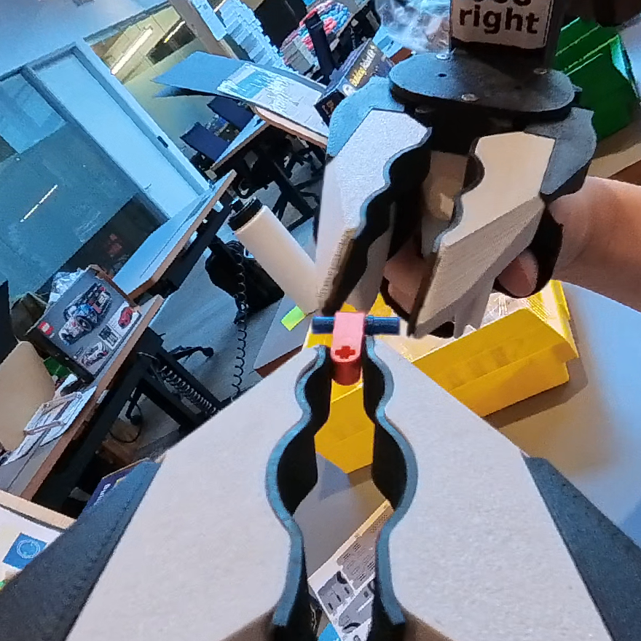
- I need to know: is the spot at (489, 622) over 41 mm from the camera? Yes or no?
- Yes.
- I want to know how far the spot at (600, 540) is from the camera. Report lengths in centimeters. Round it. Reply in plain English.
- From the lens, the spot at (600, 540) is about 8 cm away.
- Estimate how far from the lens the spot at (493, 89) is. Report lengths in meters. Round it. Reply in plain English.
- The spot at (493, 89) lies at roughly 0.23 m from the camera.
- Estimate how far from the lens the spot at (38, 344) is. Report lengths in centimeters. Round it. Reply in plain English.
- Along the camera's viewing axis, the spot at (38, 344) is 209 cm out.
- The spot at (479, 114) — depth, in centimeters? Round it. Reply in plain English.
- The spot at (479, 114) lies at roughly 23 cm from the camera.
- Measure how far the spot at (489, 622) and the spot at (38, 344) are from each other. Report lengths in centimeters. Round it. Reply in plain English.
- Measured point to point, the spot at (489, 622) and the spot at (38, 344) are 226 cm apart.
